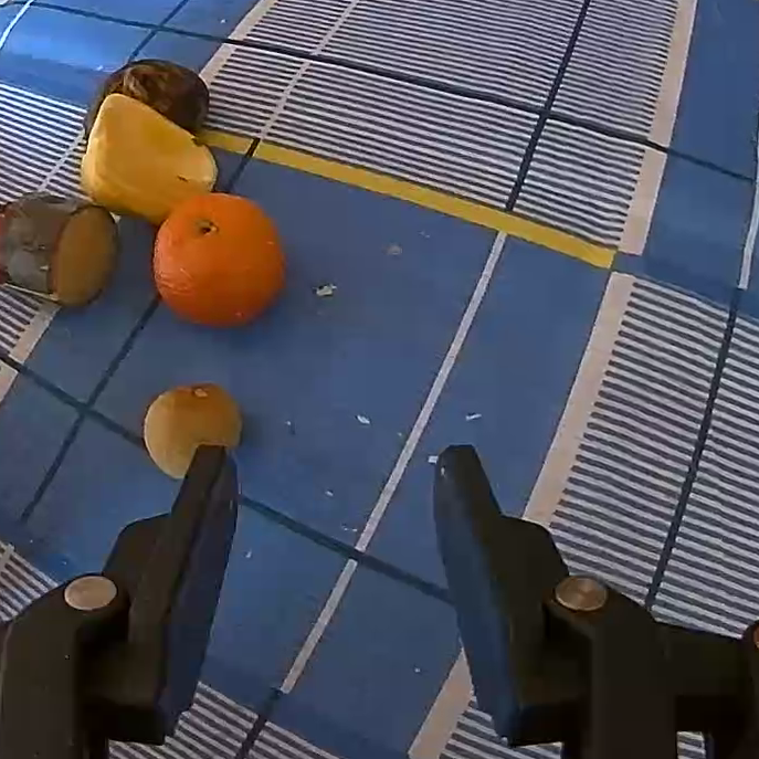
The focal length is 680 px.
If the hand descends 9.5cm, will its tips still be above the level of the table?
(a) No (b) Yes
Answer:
a
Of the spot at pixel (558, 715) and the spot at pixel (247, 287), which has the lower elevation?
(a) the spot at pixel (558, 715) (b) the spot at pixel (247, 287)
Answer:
b
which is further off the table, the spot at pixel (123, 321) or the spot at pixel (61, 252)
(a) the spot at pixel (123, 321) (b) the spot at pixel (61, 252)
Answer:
b
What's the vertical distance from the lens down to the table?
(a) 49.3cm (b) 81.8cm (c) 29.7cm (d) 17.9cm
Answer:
d
